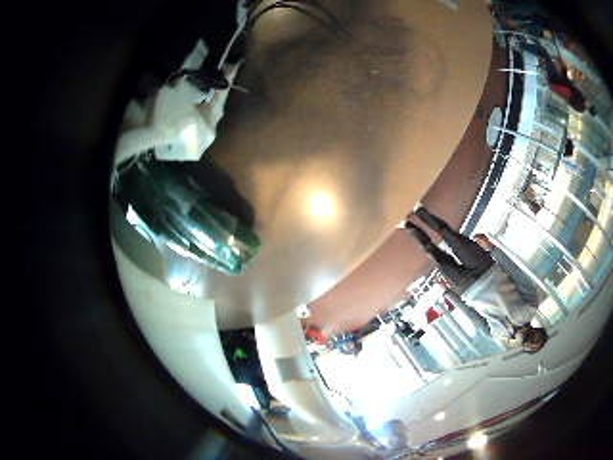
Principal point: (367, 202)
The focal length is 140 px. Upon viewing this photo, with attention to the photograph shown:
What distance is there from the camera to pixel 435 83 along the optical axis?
0.070 meters

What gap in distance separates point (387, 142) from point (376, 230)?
70 millimetres

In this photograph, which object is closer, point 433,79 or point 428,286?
point 433,79

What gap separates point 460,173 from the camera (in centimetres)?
168.5

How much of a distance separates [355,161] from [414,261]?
7.980 feet

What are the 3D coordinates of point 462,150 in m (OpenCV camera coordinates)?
(1.142, -0.624, 1.469)

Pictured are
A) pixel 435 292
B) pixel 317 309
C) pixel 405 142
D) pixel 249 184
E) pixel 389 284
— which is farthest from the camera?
pixel 435 292

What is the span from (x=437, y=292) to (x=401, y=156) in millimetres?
4201

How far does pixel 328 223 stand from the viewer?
9.0 centimetres

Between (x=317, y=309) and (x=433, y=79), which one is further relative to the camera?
(x=317, y=309)

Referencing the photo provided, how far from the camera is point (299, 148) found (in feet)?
0.197

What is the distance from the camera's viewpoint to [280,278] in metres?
0.097

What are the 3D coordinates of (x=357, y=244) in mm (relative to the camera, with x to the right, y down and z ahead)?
(-8, 34, 116)

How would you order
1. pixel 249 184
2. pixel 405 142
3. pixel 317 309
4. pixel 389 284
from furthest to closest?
pixel 389 284
pixel 317 309
pixel 405 142
pixel 249 184

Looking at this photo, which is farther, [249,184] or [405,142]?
[405,142]

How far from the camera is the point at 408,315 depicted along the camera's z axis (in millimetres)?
3412

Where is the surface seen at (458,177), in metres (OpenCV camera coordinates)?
(1.218, -0.336, 1.701)

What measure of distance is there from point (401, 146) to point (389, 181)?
24 millimetres

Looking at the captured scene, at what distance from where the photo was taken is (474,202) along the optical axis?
244.9 centimetres

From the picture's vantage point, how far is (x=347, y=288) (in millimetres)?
1654

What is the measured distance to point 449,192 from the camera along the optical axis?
176.3cm

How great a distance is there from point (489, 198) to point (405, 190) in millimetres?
3407

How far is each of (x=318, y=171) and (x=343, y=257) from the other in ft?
0.257
